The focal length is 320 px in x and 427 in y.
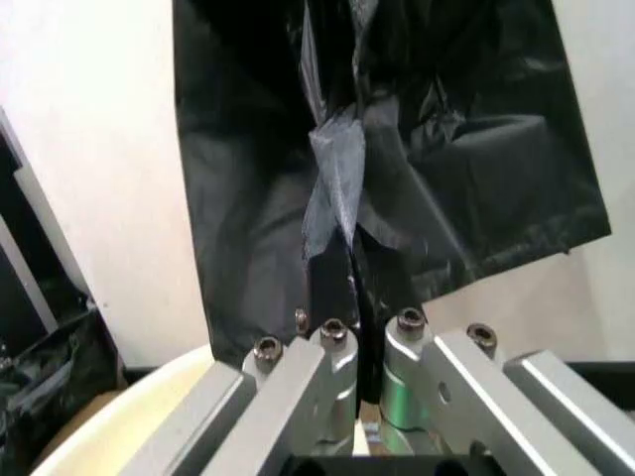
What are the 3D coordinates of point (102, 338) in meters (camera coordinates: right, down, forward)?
(-0.518, 0.180, 0.780)

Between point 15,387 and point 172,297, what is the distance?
0.339 meters

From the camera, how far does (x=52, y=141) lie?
0.627 m

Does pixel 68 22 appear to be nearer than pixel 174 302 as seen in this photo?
Yes

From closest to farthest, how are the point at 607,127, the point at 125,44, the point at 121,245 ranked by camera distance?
the point at 607,127 → the point at 125,44 → the point at 121,245

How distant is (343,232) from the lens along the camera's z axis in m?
0.122

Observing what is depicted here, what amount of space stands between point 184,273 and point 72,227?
0.970 feet

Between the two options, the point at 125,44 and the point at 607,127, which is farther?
the point at 125,44

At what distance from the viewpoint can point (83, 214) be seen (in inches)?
26.36

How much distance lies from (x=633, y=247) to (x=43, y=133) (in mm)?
937

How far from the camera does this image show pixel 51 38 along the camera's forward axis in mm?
539

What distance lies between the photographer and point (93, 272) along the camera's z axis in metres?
0.726

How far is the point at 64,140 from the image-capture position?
61.3 cm

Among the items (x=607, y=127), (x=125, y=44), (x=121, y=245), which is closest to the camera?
(x=607, y=127)

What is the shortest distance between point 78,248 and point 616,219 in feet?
3.052

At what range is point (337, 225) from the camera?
0.124m

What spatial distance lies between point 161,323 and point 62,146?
0.327 metres

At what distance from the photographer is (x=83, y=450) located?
247 mm

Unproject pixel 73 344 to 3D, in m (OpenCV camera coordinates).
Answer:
(-0.557, 0.181, 0.737)

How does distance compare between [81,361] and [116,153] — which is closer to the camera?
[116,153]

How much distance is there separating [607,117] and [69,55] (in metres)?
0.750

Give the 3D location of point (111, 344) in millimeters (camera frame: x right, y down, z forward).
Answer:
(-504, 194, 791)

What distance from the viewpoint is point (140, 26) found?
472 millimetres
